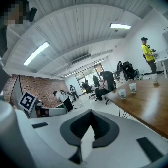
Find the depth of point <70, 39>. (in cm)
160.7
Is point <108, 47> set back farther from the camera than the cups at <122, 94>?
Yes
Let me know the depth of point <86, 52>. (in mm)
3093
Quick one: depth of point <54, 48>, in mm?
1759
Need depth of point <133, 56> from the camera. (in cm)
199.8
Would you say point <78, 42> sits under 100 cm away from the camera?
No
